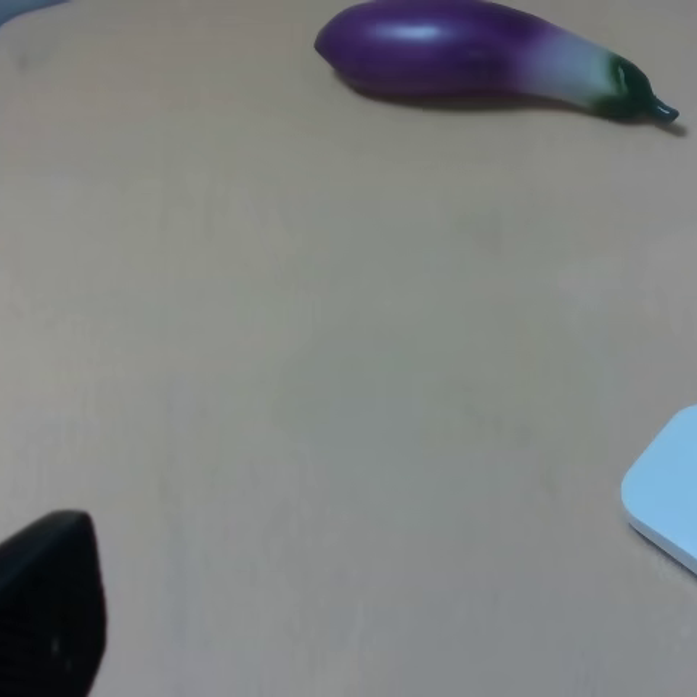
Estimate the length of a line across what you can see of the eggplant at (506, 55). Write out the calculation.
Real size ≈ 18.3 cm
Endpoints: (319, 37), (638, 68)
Size in pixels = √((638 - 319)² + (68 - 37)²) = 321 px
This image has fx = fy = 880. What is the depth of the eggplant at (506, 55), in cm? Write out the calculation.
Depth = focal length × real size / size in pixels = 880 × 18.3 / 321 = 50.2 cm
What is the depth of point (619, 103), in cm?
47.4
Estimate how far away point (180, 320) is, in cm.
46.0
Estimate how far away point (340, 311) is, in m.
0.45
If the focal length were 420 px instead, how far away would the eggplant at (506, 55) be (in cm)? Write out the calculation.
Depth = focal length × real size / size in pixels = 420 × 18.3 / 321 = 23.9 cm
